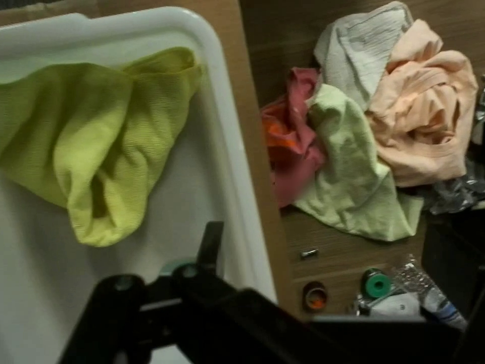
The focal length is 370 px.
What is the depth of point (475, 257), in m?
0.126
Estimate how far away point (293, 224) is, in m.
0.689
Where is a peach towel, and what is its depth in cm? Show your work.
Location: (429, 101)
Opposite edges: (408, 186), (433, 31)
Span in the image = sqrt((433 - 408)^2 + (186 - 31)^2) = 157 px
Physical span: about 26.3 cm
Depth = focal length * physical span / span in the image = 370 * 26.3 / 157 = 62.0 cm
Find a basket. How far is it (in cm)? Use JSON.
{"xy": [235, 132], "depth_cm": 30.0}
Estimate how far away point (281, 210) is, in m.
0.681
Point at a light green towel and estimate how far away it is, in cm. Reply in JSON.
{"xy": [350, 162], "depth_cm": 62.1}
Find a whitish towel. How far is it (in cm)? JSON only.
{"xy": [360, 55], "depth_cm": 59.5}
